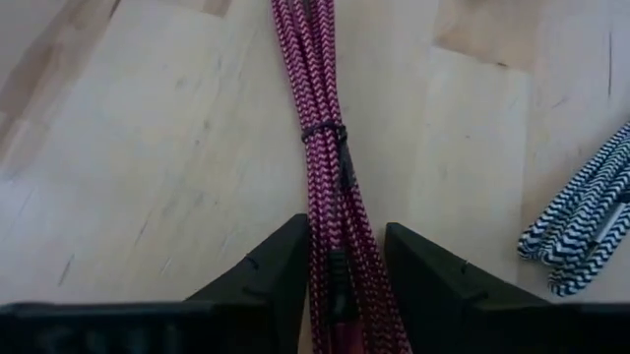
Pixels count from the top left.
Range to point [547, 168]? Somewhere near 12.3 centimetres.
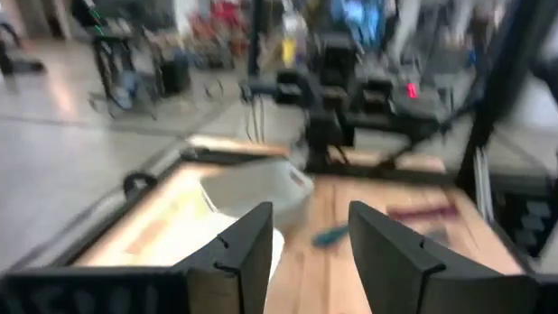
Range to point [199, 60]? Somewhere near 439.9 centimetres.
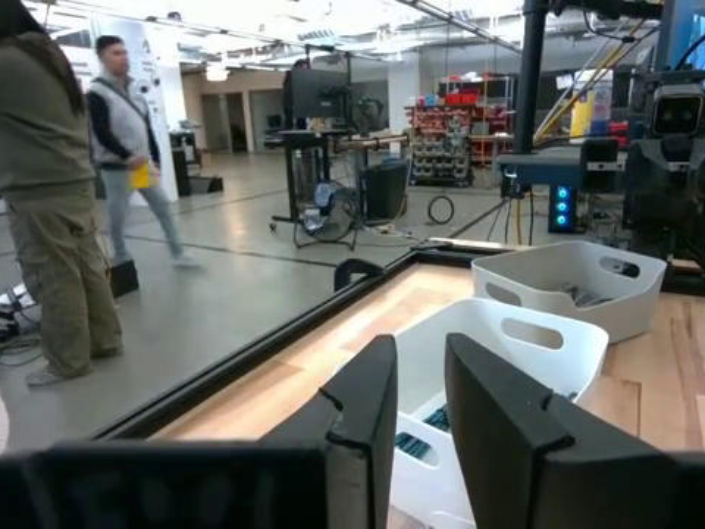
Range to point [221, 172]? Somewhere near 589.8 centimetres.
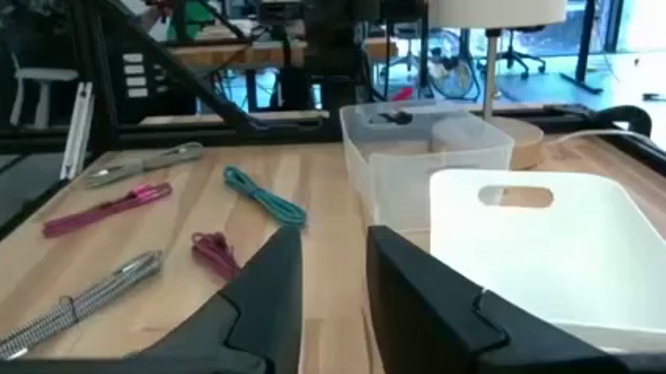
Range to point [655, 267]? Somewhere near 32.6 centimetres.
